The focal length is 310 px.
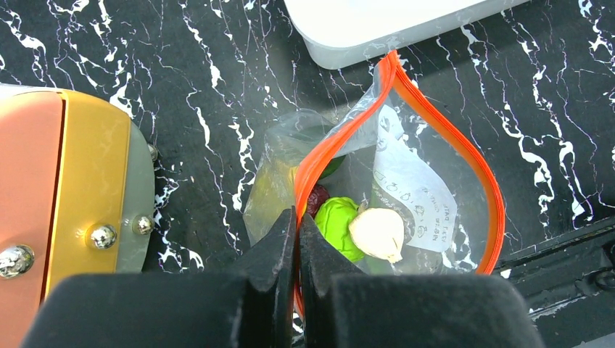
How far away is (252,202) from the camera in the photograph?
37.5 cm

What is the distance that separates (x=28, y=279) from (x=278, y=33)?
34.7 cm

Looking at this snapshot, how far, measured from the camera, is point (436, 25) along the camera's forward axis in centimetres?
33.3

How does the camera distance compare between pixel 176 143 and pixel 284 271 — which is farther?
pixel 176 143

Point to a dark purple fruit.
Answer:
(317, 197)

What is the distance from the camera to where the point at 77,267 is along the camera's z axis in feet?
0.803

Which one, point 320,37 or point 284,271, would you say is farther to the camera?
point 320,37

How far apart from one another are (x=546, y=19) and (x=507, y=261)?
311mm

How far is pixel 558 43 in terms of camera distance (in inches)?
15.41

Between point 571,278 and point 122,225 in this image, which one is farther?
point 571,278

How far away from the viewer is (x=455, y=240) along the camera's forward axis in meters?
0.391

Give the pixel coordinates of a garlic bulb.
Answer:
[378, 233]

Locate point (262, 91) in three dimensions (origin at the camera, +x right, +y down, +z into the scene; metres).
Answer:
(-0.050, -0.107, 0.394)

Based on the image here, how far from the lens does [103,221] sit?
0.876 feet

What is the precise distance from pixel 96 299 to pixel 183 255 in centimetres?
39.3

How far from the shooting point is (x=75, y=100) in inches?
8.97

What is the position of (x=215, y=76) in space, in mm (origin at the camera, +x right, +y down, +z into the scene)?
(-110, -127, 395)

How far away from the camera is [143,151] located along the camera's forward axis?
331 mm

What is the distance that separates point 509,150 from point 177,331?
0.456m
